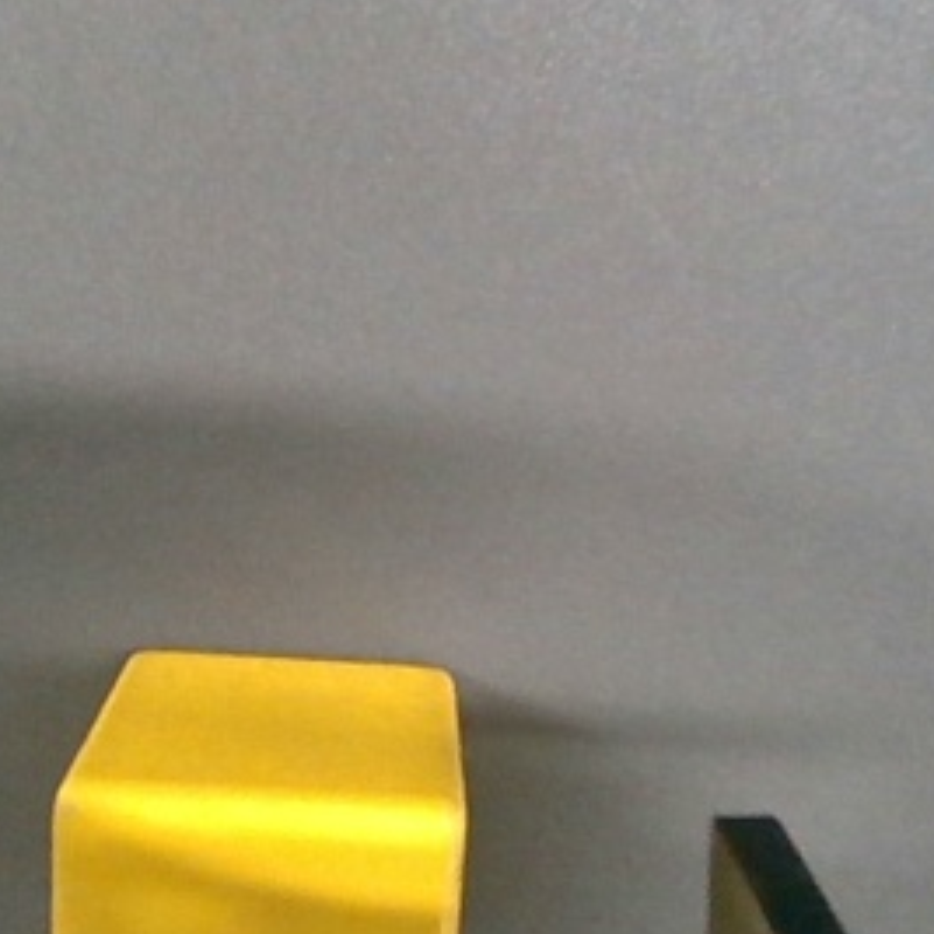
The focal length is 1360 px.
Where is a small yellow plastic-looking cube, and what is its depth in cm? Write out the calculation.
Location: (264, 816)
Edges: (53, 898), (455, 919)
Apparent size = √((455 - 53)² + (919 - 898)²) = 403 px
Real size ≈ 4.9 cm
Distance from the camera = focal length × real size / apparent size = 1360 × 4.9 / 403 = 16.5 cm
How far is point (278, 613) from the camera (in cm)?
20.9
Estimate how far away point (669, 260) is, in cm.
20.1
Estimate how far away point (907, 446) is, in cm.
20.5
